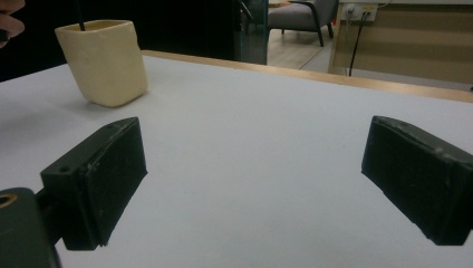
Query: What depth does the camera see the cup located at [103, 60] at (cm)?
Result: About 32.6cm
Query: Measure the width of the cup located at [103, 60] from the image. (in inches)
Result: About 4.0in
